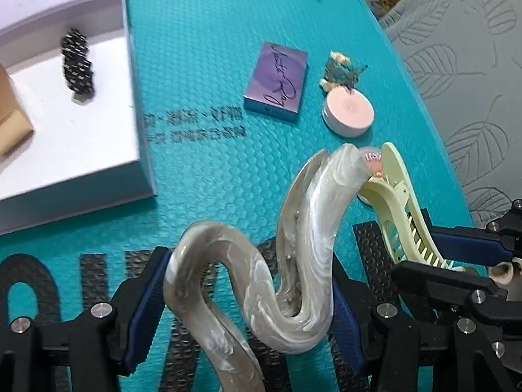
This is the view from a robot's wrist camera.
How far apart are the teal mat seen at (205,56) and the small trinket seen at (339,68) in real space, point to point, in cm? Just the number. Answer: 13.9
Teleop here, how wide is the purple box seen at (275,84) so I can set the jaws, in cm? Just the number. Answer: 5.0
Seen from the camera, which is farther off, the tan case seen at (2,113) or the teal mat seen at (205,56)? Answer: teal mat
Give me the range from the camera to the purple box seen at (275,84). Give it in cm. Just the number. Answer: 26.0
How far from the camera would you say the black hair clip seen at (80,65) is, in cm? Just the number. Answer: 23.9
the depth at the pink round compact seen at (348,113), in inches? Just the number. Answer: 9.8
